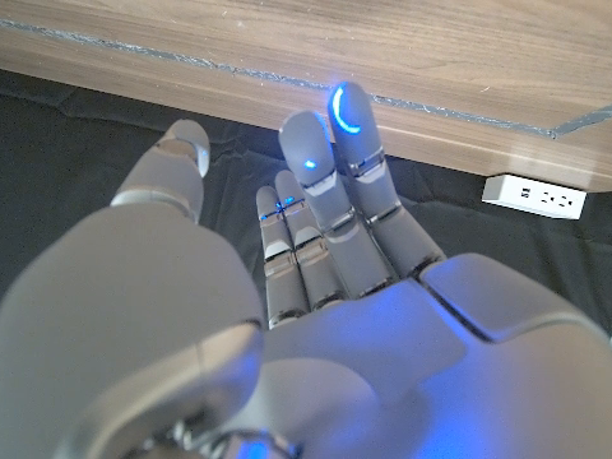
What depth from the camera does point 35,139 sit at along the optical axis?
682 millimetres

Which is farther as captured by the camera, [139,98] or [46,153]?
[46,153]

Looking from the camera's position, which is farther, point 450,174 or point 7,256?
point 7,256

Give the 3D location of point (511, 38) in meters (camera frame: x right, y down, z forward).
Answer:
(0.128, -0.108, 0.170)

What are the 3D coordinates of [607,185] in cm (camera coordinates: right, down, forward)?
(44.8, -6.0, 39.5)

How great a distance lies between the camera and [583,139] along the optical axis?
0.27 m

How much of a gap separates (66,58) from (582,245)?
2.952 feet

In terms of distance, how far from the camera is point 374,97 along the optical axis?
0.31 meters

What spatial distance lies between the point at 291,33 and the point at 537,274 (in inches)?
22.78

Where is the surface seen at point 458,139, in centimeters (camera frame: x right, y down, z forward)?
(20.3, -10.9, 36.8)

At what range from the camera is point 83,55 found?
43.1cm

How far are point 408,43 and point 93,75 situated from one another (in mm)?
559

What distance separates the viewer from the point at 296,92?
14.01 inches

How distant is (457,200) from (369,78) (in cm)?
37.3

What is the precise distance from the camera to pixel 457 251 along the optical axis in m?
0.55

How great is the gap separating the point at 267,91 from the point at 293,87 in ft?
0.17

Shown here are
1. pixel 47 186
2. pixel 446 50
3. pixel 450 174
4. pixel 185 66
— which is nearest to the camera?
pixel 446 50

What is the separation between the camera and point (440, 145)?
1.356ft

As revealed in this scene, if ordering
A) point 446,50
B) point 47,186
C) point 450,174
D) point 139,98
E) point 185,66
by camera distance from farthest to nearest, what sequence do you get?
point 47,186, point 139,98, point 450,174, point 185,66, point 446,50

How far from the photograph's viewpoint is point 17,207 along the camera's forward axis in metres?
0.69

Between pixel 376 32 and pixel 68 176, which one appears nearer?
pixel 376 32

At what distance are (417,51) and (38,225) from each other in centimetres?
83.0

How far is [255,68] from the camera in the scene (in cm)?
31.5
